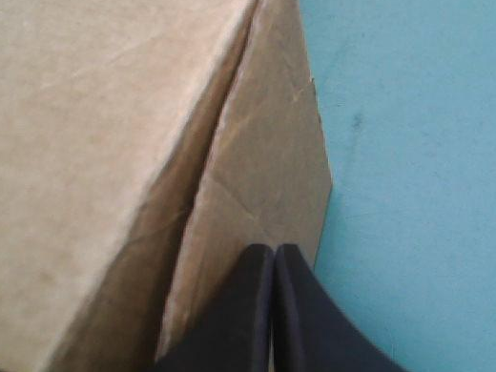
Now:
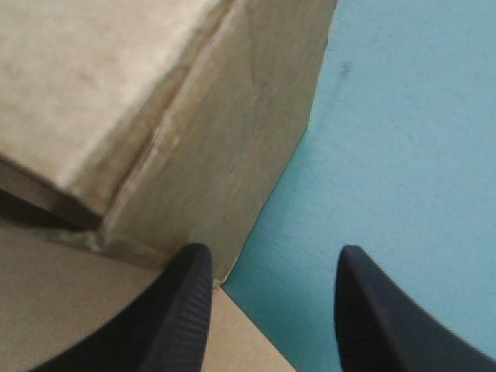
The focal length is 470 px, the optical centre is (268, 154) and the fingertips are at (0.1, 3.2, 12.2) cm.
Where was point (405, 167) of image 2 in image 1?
[437, 205]
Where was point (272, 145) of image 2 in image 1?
[297, 228]
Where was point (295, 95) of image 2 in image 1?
[304, 178]
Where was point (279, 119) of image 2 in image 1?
[295, 206]
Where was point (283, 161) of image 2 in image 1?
[317, 229]
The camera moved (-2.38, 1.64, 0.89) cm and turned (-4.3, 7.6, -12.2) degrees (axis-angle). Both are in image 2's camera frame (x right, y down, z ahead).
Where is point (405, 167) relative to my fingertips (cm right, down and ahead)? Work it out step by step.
In image 1: (437, 205)
Lens distortion: small
With the camera's turn undone = (437, 205) rotated by (4.3, -7.6, 12.2) degrees = (359, 195)
Parallax in x = 359 - 405 = -46 px
Pixels from centre = 359 - 268 = 91 px
Depth = (focal length * move right - pixels from centre * move ahead) / parallax = (470 * (-2.38) - 91 * 0.89) / (-46) = (-1118.6 - 80.99) / (-46) = -1199.59 / (-46) = 26.1 cm
Right of the camera = (x - centre x) * depth / focal length = (405 - 268) * 26.1 / 470 = 7.6 cm
Down from the camera = (y - centre y) * depth / focal length = (167 - 154) * 26.1 / 470 = 0.7 cm
From the fingertips = (right, down, depth) - fingertips = (7.6, 0.7, 26.1) - (0.1, 3.2, 12.2) = (7.5, -2.5, 13.9) cm
Would closing now pinch that exact spot? no
